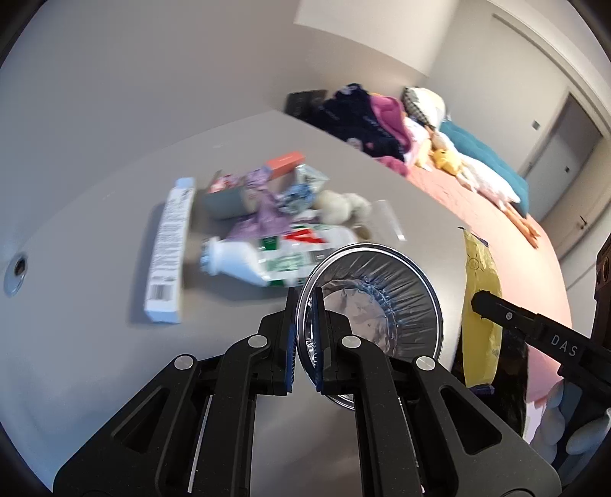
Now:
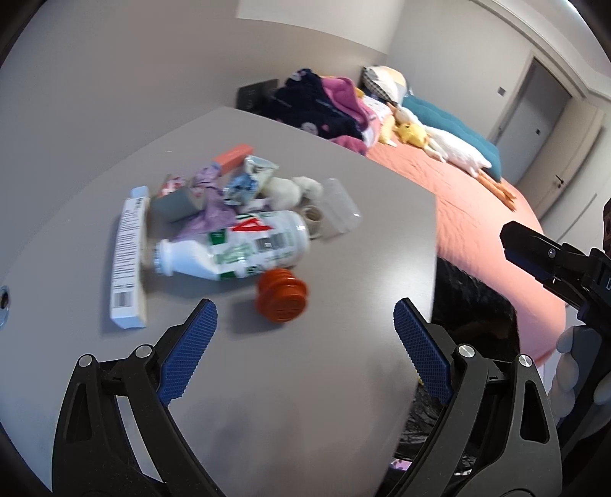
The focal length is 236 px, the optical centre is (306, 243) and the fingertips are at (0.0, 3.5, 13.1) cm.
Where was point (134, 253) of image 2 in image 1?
[178, 246]
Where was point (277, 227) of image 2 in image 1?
[330, 241]
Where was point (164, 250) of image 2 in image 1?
[214, 248]
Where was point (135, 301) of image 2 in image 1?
[175, 296]
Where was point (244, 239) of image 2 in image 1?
[297, 249]
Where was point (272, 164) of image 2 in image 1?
[323, 176]
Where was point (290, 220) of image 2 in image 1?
[343, 236]
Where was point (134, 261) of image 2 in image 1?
[177, 254]
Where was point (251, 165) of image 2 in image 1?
[302, 174]
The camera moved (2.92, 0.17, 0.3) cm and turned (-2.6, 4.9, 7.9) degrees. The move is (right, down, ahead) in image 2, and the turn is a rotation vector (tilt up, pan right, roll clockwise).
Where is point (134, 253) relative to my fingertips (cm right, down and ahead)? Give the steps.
Match in image 1: (178, 246)
Lens distortion: too large to triangulate
Estimated depth ~ 17.3 cm
Right of the camera ~ -15.7 cm
Down from the camera ~ 0.9 cm
Offset = (right, down, depth) - fingertips = (-15.7, 0.9, 17.3) - (0.0, 3.5, 13.1) = (-15.7, -2.6, 4.2) cm
If I closed now, would that point be between the fingertips? no
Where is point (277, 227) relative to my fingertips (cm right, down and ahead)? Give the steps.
Match in image 1: (330, 241)
Lens distortion: small
Corrected for the turn = (330, 241) rotated by (2.6, -4.9, -7.9) degrees = (309, 228)
Parallax in x = 309 - 277 = 32 px
Pixels from centre = 309 - 306 = 3 px
Depth = (focal length * move right - pixels from centre * move ahead) / parallax = (236 * 2.92 - 3 * 0.3) / 32 = (689.12 - 0.9) / 32 = 688.22 / 32 = 21.5 cm
Right of the camera = (x - centre x) * depth / focal length = (277 - 306) * 21.5 / 236 = -2.6 cm
Down from the camera = (y - centre y) * depth / focal length = (227 - 243) * 21.5 / 236 = -1.5 cm
Offset = (right, down, depth) - fingertips = (-2.6, -1.5, 21.5) - (0.0, 3.5, 13.1) = (-2.6, -5.0, 8.4) cm
If I closed now, would that point be between the fingertips? no
